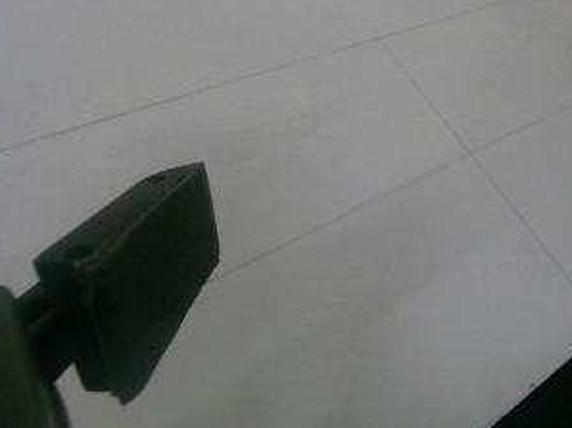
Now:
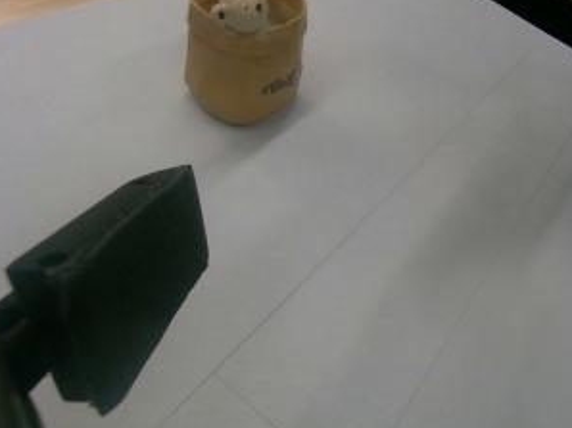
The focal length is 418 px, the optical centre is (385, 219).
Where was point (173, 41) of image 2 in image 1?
out of view
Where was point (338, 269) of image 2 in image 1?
[497, 17]
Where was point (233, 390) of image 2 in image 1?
[390, 54]
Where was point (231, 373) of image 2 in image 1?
[391, 44]
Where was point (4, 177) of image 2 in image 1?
out of view
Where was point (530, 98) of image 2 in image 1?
out of view
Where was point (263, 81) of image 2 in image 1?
out of view
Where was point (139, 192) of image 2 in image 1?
on the gripper
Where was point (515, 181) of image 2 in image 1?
out of view
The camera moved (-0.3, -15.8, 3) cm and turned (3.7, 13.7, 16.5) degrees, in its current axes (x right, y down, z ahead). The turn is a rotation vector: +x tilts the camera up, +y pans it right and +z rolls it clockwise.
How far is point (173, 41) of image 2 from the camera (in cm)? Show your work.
In image 1: out of view, so can't triangulate
Depth ≈ 34.4 cm
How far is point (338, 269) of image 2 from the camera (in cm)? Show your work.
In image 1: (497, 17)
Lens distortion: small
Corrected for the turn = (497, 17) rotated by (-3.7, -13.7, -16.5) degrees = (339, 44)
Disparity in y = 44 - 269 = -225 px
Pixels from centre = 44 - 219 = -175 px
Depth = (focal length × move down - pixels from centre × move ahead) / disparity = (418 × (-15.8) - (-175) × 3) / (-225) = (-6604.4 - (-525)) / (-225) = -6079.4 / (-225) = 27.0 cm
